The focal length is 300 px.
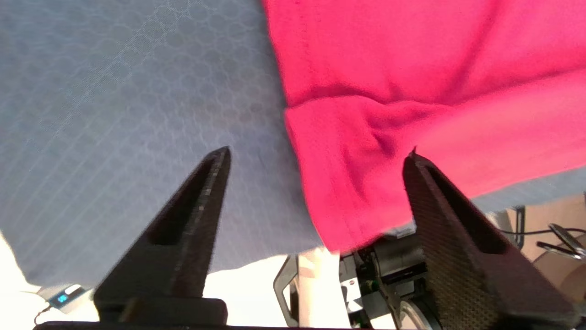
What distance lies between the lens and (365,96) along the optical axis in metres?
0.146

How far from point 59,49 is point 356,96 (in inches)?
4.99

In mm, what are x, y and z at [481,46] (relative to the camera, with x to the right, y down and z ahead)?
(97, -63, 152)

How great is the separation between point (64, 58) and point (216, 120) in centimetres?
6.5

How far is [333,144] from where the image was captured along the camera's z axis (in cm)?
14.0

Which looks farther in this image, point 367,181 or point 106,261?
point 106,261

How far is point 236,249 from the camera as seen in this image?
191mm

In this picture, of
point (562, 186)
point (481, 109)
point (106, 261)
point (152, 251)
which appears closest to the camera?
point (152, 251)

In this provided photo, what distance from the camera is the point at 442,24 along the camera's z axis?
0.486 ft

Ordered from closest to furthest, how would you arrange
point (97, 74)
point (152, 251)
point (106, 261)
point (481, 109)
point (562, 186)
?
point (152, 251)
point (97, 74)
point (481, 109)
point (106, 261)
point (562, 186)

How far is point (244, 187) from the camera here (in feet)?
0.526

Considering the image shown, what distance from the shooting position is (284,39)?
0.128 m

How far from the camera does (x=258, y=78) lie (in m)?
0.138

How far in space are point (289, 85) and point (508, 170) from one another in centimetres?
13.7

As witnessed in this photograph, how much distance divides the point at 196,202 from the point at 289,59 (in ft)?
0.245

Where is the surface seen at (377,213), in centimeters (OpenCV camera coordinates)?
(4.5, 2.3, 15.6)

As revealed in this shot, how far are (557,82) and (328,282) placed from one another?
55.5cm

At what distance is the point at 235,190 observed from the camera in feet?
0.526

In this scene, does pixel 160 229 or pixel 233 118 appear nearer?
pixel 160 229

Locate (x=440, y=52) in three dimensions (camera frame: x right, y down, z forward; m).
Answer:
(0.075, -0.059, 0.151)

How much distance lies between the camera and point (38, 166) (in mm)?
141

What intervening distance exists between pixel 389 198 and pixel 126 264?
12.2 cm

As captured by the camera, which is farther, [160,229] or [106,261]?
[106,261]
